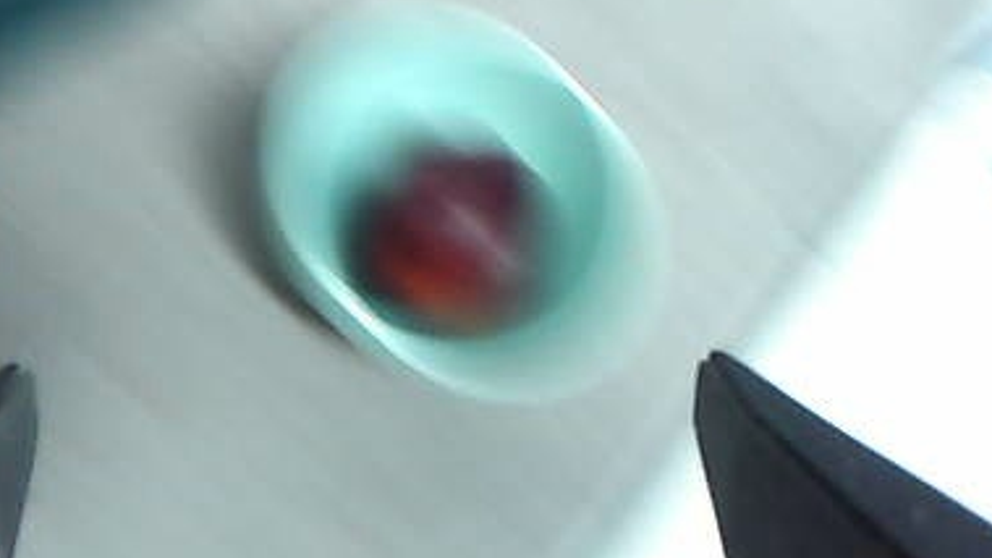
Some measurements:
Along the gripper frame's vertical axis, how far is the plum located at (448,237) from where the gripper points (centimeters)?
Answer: 9.4 cm down.
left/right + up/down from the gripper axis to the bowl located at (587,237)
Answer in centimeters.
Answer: 7.2 cm right / 11.1 cm down.
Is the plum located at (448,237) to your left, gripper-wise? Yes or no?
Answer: No.
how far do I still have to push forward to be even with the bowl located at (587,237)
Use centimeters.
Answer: 25.5 cm.
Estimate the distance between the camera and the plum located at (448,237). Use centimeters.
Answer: 36.4 cm.
